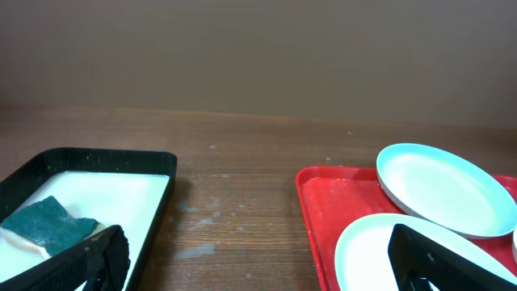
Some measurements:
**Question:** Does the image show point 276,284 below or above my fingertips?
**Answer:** below

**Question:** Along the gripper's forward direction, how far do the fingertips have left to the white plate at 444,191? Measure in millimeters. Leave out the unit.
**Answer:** 263

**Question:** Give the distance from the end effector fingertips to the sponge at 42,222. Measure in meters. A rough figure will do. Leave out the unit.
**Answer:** 0.31

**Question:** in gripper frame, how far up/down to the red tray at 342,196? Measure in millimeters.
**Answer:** 161 down

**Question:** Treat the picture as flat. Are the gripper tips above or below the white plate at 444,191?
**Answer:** below

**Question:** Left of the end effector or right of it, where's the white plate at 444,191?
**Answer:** right

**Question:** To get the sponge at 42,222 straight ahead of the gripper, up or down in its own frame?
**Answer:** down

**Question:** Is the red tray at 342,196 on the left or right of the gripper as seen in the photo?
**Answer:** right

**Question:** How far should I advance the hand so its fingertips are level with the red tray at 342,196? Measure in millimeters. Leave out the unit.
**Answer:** 239

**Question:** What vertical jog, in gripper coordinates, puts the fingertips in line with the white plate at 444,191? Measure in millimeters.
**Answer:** 168 down

